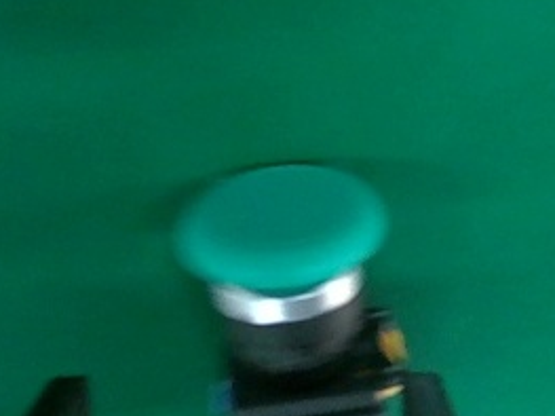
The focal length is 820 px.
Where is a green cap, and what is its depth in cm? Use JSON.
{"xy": [275, 231], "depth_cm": 17.0}
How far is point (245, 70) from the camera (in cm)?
16.5
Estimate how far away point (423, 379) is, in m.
0.152
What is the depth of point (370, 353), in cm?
17.5
